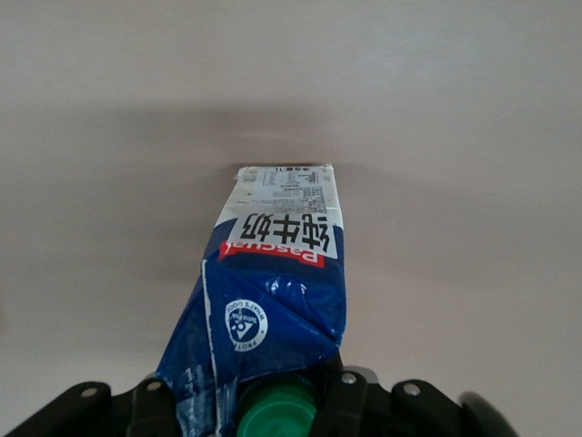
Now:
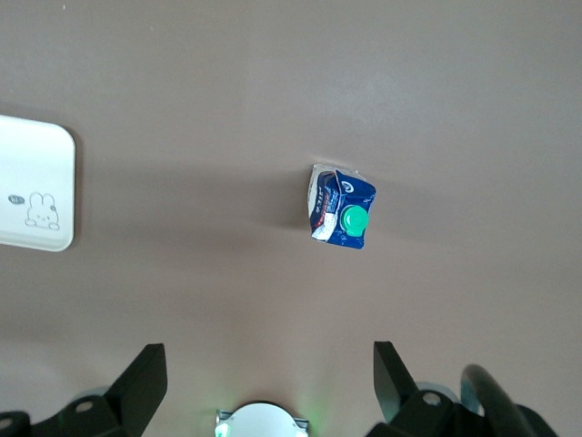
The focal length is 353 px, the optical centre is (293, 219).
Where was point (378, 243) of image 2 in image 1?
[475, 324]
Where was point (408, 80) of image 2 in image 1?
[551, 26]
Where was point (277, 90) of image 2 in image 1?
[282, 74]
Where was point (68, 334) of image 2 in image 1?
out of view
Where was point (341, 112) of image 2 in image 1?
[409, 106]
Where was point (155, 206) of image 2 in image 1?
[95, 291]
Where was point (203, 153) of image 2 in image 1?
[159, 202]
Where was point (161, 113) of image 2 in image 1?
[72, 138]
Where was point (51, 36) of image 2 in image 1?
out of view
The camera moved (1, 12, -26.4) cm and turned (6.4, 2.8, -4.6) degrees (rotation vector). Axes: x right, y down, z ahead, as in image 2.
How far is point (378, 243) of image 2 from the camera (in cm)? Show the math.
In image 1: (475, 324)
Lens distortion: small
With the camera's turn undone = (475, 324) rotated by (-6.4, -2.8, 4.6) degrees = (450, 380)
Disparity in y = 380 - 243 = 137 px
Pixels from centre = 380 - 219 = 161 px
Depth = (focal length * move down - pixels from centre * move ahead) / disparity = (353 * 12 - 161 * (-26.4)) / 137 = (4236 - (-4250.4)) / 137 = 8486.4 / 137 = 61.9 cm
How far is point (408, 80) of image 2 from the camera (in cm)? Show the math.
In image 1: (551, 26)
Lens distortion: small
With the camera's turn undone = (551, 26) rotated by (-6.4, -2.8, 4.6) degrees = (526, 98)
Disparity in x = 526 - 408 = 118 px
Pixels from centre = 526 - 293 = 233 px
Depth = (focal length * move right - pixels from centre * move ahead) / disparity = (353 * 1 - 233 * (-26.4)) / 118 = (353 - (-6151.2)) / 118 = 6504.2 / 118 = 55.1 cm
